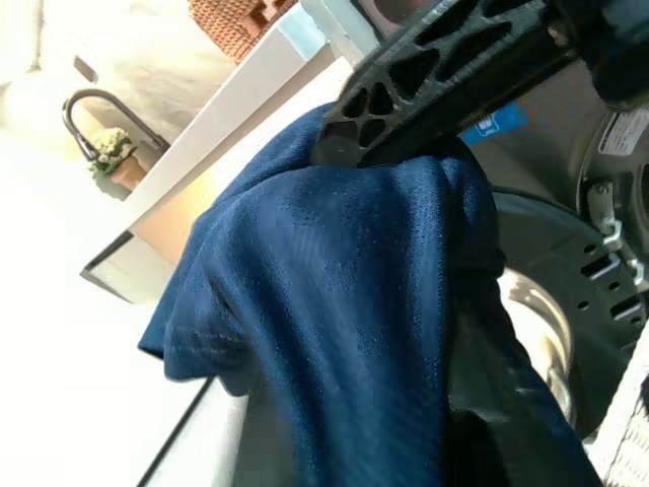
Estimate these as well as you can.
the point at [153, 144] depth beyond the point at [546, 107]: 465 mm
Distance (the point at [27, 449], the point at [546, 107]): 1657 mm
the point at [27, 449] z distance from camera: 1265 mm
